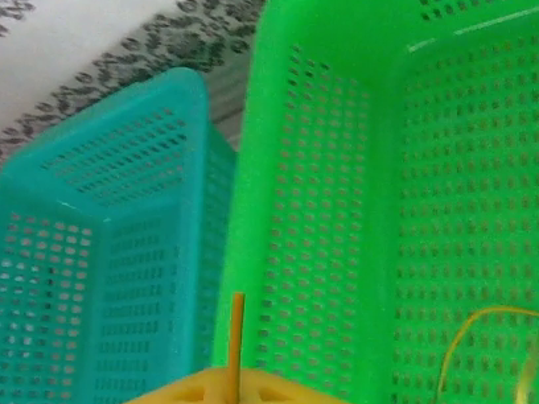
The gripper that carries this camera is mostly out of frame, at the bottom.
Input: find the forward offset of the green basket at <443, 161> from the fingertips along the approach axis
Output: 0.208 meters
Input: Quick sanity check: is the teal basket at <94, 312> closer than 0.7 meters to the end effector tips?
Output: yep
Input: Align with the green basket at <443, 161>: left or right?
Output: right
